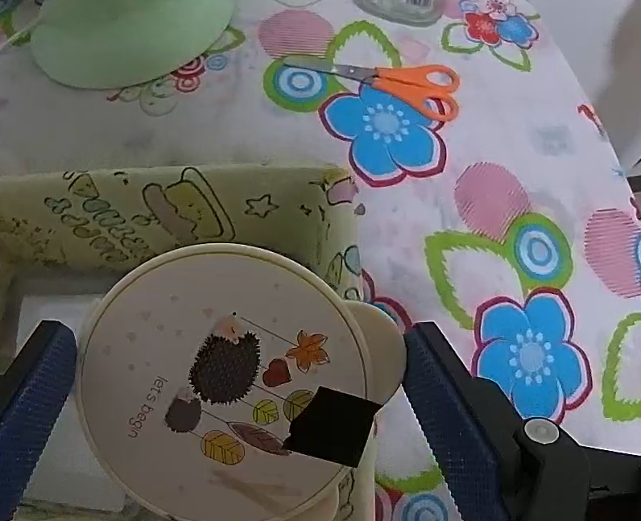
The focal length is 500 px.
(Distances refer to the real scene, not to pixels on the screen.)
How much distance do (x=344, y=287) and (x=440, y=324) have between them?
0.117 metres

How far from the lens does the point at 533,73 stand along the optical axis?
34.9 centimetres

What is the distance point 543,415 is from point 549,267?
0.293 ft

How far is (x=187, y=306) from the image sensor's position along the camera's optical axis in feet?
0.379

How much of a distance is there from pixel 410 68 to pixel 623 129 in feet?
2.484

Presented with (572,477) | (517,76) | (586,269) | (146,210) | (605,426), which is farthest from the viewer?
(517,76)

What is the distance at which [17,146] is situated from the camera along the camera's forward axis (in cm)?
29.8

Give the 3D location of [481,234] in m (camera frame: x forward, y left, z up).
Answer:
(0.292, -0.098, 0.014)

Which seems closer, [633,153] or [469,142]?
[469,142]

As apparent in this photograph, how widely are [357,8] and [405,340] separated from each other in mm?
332

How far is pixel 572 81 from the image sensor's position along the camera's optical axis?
1.147ft

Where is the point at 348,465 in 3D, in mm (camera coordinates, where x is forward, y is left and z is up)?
(115, -8, -50)

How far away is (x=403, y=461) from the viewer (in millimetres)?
240

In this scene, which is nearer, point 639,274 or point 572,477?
point 572,477

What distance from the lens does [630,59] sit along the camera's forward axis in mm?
653

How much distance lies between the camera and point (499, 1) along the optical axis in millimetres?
383

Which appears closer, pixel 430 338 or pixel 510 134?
pixel 430 338

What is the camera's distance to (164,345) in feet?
0.375

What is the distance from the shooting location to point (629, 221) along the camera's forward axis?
303 mm

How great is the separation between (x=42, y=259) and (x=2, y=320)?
0.157 feet

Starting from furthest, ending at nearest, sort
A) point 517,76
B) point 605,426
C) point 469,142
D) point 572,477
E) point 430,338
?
point 517,76 → point 469,142 → point 605,426 → point 430,338 → point 572,477

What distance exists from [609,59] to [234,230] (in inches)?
28.90

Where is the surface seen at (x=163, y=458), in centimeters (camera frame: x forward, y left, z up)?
(11.1, 3.6, -5.0)
